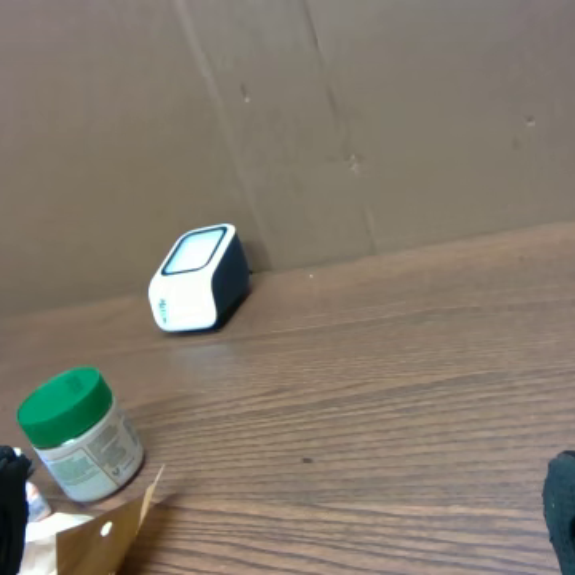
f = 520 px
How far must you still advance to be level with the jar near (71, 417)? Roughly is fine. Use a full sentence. The jar near (71, 417) lies ahead of the gripper tips, along the gripper axis, by 22 cm.
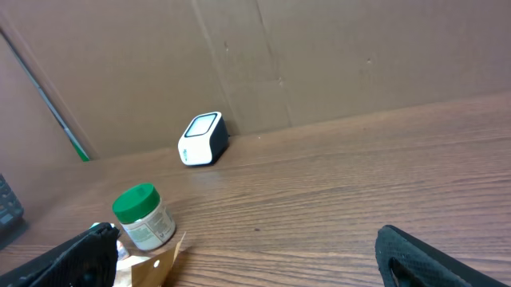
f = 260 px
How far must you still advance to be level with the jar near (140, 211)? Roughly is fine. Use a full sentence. The jar near (140, 211) lies ahead of the gripper tips, along the gripper axis, by 22 cm.
